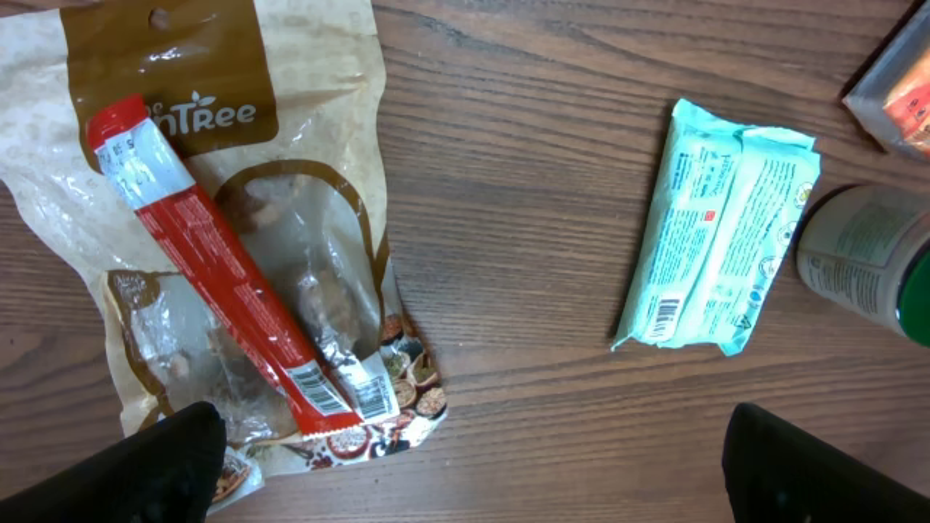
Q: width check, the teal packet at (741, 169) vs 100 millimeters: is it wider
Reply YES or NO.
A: NO
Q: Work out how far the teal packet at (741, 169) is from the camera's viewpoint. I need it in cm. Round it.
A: 22 centimeters
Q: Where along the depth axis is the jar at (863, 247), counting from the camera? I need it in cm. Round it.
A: 23 centimeters
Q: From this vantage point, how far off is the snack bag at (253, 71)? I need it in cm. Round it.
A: 18 centimeters
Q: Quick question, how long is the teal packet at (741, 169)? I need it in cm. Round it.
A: 12 centimeters
